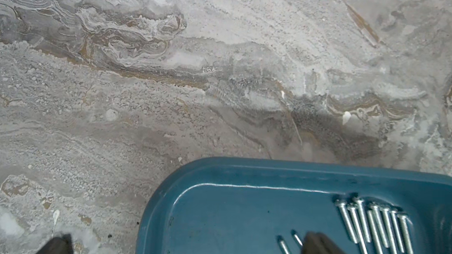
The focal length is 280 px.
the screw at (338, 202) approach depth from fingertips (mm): 106
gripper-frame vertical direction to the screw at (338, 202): down
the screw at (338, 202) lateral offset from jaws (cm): 12.8 right
